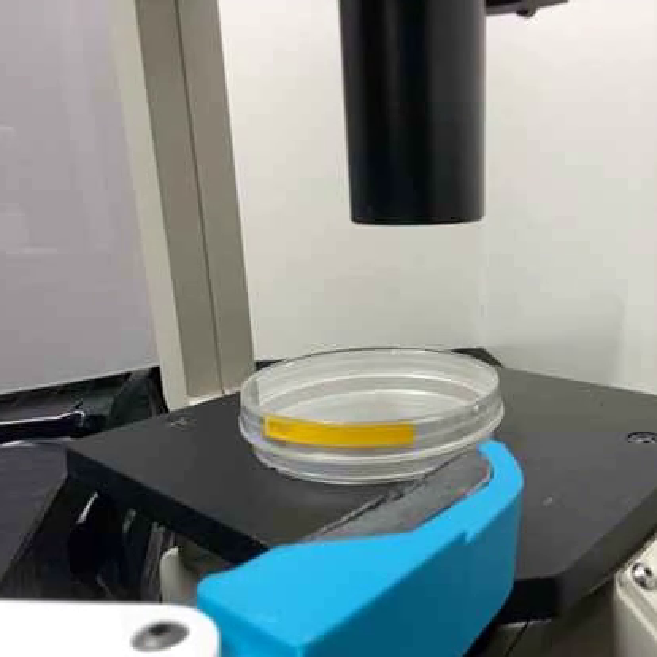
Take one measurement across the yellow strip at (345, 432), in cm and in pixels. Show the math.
True size ≈ 4.7 cm
Edges: (262, 429), (414, 436)
Size in the image = sqrt((414 - 262)^2 + (436 - 429)^2) = 152 px
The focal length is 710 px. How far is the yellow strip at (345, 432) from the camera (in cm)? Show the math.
Depth = focal length * true size / size in the image = 710 * 4.7 / 152 = 22.0 cm
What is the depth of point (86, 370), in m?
0.40
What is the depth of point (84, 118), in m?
0.37
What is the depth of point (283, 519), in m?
0.19
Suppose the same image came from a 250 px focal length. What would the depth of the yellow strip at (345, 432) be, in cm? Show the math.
Depth = focal length * true size / size in the image = 250 * 4.7 / 152 = 7.7 cm
